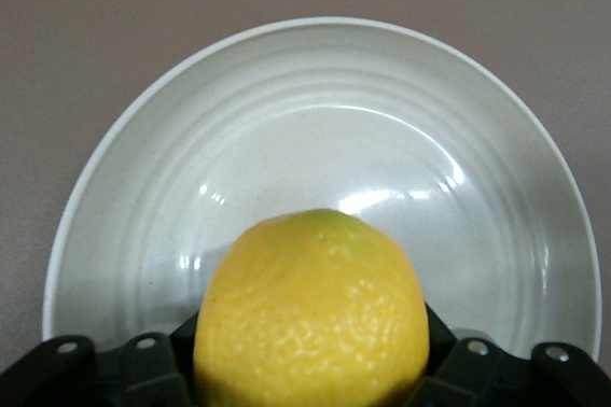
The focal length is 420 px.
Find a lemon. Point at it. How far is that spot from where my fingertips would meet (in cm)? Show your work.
Where the fingertips would meet: pixel (322, 311), depth ≈ 16.4 cm
Lemon: pixel (313, 310), depth ≈ 10.3 cm
Forward = object depth − fingertip depth = 10.3 − 16.4 = -6.1 cm
Right of the fingertips ≈ 0.2 cm
Down from the fingertips ≈ -2.3 cm
Straight-line distance = √(forward² + right² + down²) = √((-6.1)² + 0.2² + (-2.3)²) = 6.5 cm
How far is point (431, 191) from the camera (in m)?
0.18
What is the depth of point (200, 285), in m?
0.15
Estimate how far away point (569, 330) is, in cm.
16.5
